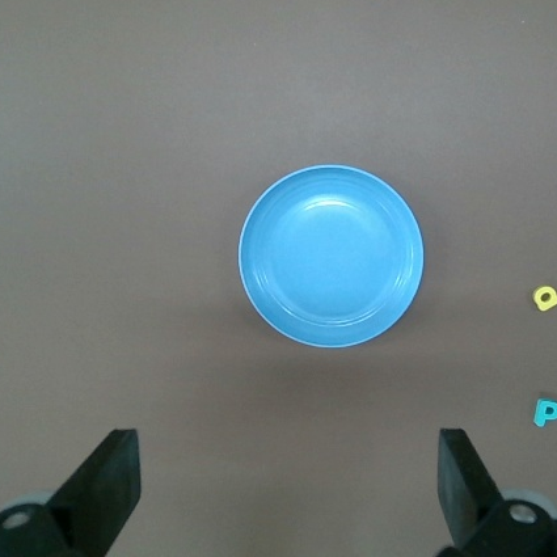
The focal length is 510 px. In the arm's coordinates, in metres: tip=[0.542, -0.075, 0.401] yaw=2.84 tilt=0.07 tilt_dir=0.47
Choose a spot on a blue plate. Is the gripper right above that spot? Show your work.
Blue plate: pixel (332, 245)
Spot straight below the gripper: (332, 254)
Offset right in the picture ~ 0.000 m
Offset up in the picture ~ 0.009 m
Picture right, in the arm's axes = (cos(yaw), sin(yaw)) = (cos(2.84), sin(2.84)) = (-0.955, 0.297)
Picture up, in the arm's axes = (-sin(yaw), cos(yaw)) = (-0.297, -0.955)
Move = offset right * picture right + offset up * picture up = 0.000 * (-0.955, 0.297) + 0.009 * (-0.297, -0.955) = (-0.003, -0.009) m
New position = tip + move = (0.542, -0.075) + (-0.003, -0.009) = (0.539, -0.084) m
Length of the move = sqrt((-0.003)**2 + (-0.009)**2) = 0.009 m
Lined up (within 0.02 m)? 0.009 < 0.02, so yes
